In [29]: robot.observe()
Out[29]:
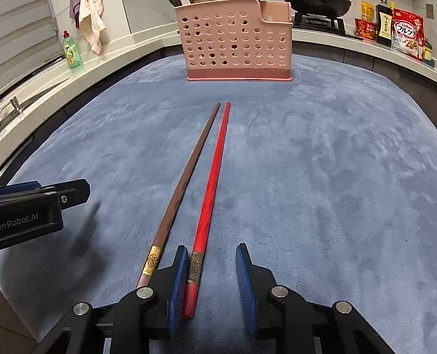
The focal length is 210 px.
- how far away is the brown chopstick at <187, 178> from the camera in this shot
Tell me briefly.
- Somewhere near 0.173 metres.
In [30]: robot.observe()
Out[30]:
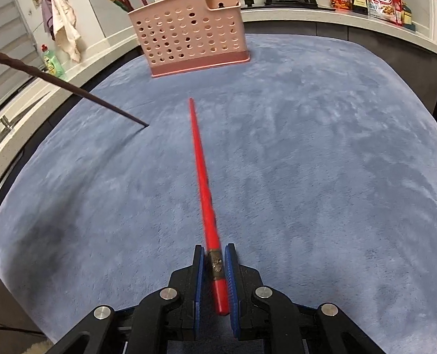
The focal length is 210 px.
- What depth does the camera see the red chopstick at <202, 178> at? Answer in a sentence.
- That's 0.166 metres.
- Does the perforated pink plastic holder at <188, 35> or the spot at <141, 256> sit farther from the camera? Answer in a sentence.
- That's the perforated pink plastic holder at <188, 35>.
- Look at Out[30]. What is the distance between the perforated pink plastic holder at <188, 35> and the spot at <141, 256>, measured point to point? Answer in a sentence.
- That's roughly 0.332 metres.
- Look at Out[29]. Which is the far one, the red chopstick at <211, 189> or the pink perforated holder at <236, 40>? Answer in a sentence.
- The pink perforated holder is more distant.
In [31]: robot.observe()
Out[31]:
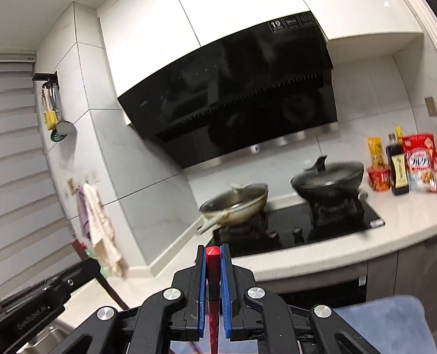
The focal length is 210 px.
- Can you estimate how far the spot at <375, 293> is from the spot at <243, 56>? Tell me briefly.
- Somewhere around 0.977 metres.
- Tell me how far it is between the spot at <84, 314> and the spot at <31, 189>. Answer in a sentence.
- That's roughly 0.666 metres.
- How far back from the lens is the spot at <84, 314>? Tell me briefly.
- 0.595 metres or so.
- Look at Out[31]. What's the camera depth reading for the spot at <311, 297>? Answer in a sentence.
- I'd estimate 0.600 metres.
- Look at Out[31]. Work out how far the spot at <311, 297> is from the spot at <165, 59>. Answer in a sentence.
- The distance is about 1.062 metres.
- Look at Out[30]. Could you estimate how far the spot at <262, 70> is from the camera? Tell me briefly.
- 0.292 metres from the camera.
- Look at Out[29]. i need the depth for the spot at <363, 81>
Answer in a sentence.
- I'd estimate 0.344 metres.
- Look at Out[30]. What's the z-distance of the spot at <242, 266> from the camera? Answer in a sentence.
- Its depth is about 0.095 metres.
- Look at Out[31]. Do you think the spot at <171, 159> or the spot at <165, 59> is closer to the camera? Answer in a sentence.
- The spot at <165, 59> is nearer.
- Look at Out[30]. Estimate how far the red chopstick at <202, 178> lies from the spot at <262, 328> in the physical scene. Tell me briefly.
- Roughly 0.121 metres in a straight line.
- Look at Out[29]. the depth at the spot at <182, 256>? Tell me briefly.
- Roughly 0.103 metres.
